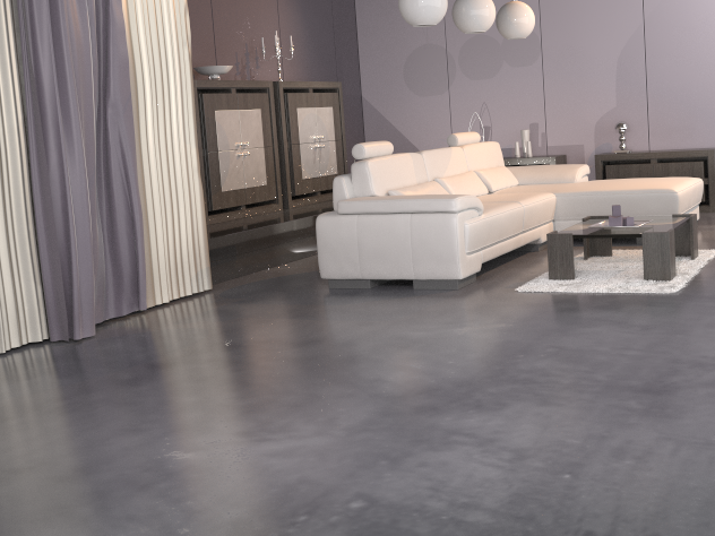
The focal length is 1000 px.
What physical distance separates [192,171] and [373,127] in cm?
451

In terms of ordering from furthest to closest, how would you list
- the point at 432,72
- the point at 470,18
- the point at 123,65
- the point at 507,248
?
the point at 432,72, the point at 470,18, the point at 507,248, the point at 123,65

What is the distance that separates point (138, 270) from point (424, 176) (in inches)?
84.8

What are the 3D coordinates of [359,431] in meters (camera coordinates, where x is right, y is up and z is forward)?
(0.01, -0.52, 3.26)

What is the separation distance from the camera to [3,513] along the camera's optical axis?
2819 mm

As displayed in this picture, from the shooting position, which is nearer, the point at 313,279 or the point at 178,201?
the point at 178,201

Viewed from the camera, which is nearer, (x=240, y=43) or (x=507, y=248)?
(x=507, y=248)

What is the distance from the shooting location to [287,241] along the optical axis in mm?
7402

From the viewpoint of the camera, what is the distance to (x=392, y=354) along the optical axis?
4.27 metres

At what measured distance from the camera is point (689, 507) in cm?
241

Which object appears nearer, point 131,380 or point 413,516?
point 413,516

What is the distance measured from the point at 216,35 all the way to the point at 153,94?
2.59 meters

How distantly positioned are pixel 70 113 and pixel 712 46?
602 centimetres

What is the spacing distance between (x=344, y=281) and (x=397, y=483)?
3336 mm

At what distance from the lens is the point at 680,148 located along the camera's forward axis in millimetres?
9011

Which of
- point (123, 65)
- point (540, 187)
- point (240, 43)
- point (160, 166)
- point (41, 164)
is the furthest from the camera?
point (240, 43)

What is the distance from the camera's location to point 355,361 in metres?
4.21

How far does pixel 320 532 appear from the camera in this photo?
2.49m

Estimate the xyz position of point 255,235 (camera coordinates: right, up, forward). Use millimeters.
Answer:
(-705, 227, 7035)

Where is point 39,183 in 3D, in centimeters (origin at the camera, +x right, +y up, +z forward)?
(-153, 41, 498)

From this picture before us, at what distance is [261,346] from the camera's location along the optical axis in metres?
4.64

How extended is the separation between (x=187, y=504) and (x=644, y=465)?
1.24 m

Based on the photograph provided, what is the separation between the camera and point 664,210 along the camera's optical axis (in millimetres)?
6818
